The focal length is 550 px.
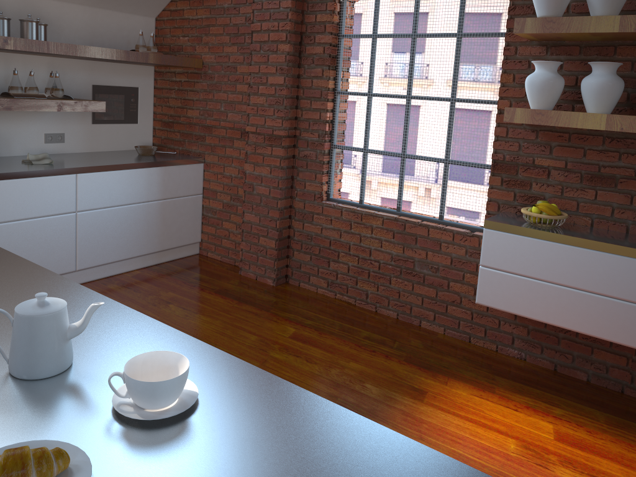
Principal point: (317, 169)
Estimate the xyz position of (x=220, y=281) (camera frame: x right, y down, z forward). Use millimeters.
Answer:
(-751, 865, 4222)

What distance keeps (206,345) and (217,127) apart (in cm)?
354

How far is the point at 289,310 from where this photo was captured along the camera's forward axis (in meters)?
3.76

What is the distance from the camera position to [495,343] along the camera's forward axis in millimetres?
3346

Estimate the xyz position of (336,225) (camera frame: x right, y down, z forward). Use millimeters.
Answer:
(138, 407, 3975)

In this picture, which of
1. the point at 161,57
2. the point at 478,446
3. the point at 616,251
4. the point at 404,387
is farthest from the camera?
the point at 161,57

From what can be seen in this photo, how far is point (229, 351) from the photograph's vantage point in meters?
3.11

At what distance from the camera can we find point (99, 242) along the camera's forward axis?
13.3ft

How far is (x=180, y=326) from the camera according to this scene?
3396mm

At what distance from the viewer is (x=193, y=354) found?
3.94 feet

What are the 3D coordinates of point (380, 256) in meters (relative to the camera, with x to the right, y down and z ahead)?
(0.43, 0.60, 3.77)

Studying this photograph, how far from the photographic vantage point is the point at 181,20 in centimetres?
480

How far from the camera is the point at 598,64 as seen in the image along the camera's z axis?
8.74 ft

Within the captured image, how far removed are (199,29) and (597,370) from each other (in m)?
3.83

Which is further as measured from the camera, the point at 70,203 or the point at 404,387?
the point at 70,203

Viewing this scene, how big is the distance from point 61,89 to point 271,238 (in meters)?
1.87

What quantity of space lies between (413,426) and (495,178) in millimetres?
1485

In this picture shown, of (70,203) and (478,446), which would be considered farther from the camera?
(70,203)

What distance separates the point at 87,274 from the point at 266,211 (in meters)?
1.38

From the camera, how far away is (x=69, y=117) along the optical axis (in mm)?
4470

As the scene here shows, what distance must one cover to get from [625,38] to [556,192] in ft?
2.88

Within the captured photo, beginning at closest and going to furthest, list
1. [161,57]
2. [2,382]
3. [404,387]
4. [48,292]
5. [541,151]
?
[2,382] < [48,292] < [404,387] < [541,151] < [161,57]

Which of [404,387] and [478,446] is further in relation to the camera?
[404,387]
